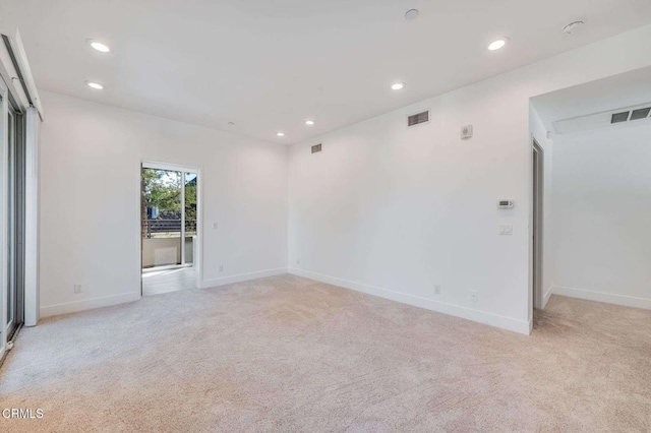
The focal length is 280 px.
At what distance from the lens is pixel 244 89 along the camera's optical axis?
3.50m

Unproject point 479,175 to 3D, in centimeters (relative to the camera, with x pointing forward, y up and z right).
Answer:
(333, 50, 186)

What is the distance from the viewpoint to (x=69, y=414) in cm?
177

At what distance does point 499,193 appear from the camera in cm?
316

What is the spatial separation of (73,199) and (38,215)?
19.6 inches

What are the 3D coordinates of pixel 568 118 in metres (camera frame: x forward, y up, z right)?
(3.56, 1.26, 3.12)

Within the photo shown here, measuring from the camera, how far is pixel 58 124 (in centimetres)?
360

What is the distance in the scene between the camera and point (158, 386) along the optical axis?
207 cm

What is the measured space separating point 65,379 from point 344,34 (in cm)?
362

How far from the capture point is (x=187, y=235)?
24.1 feet

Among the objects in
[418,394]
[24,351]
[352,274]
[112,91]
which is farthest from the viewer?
[352,274]

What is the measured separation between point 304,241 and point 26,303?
13.2 ft

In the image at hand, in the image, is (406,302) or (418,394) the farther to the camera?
(406,302)

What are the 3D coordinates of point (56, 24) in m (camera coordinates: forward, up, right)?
(2.29, 1.59, -2.24)

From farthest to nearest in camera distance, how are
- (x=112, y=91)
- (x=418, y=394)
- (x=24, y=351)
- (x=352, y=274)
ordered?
(x=352, y=274) → (x=112, y=91) → (x=24, y=351) → (x=418, y=394)

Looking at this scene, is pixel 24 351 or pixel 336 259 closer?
pixel 24 351

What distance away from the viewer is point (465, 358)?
8.15 ft

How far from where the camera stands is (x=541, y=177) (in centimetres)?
394

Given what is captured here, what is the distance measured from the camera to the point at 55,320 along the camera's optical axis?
336cm

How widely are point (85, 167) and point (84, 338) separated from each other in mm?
2317

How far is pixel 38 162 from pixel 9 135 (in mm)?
417

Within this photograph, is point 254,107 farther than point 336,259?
No

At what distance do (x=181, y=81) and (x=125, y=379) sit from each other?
3097mm
